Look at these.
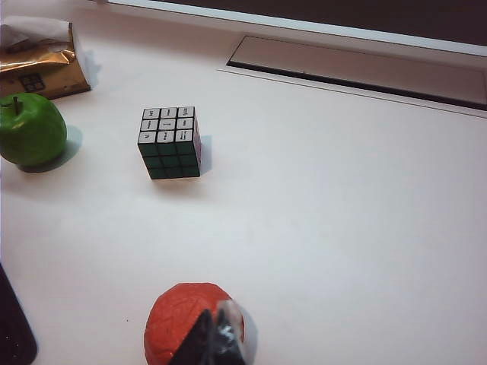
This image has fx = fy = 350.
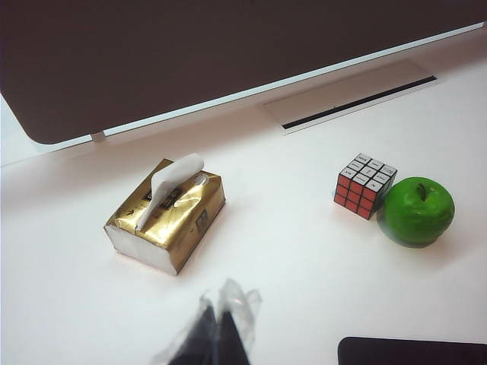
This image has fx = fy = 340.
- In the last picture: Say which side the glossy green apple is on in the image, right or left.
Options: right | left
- right
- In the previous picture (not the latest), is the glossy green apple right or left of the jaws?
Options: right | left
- left
